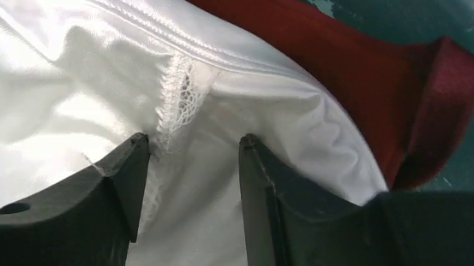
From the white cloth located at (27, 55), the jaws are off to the right as seen in the photo.
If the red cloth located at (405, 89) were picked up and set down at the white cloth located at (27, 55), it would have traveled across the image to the left.
